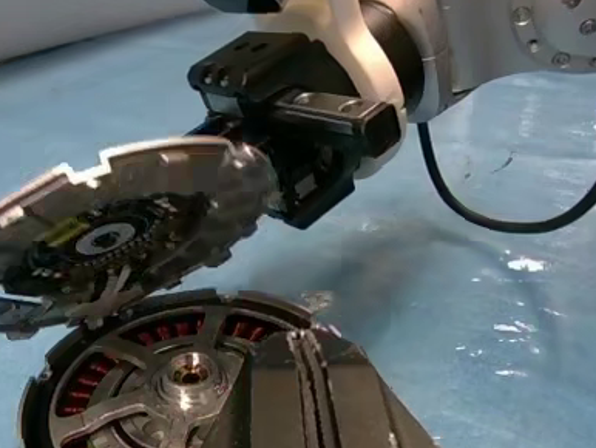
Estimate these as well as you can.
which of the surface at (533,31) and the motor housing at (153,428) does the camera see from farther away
The surface at (533,31)

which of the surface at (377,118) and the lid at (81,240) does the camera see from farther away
The surface at (377,118)

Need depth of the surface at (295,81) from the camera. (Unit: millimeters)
Approx. 185 mm

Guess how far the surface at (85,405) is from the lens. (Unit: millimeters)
Approx. 155 mm

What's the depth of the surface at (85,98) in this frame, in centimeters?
Approx. 50.5 cm

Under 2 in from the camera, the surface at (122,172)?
No

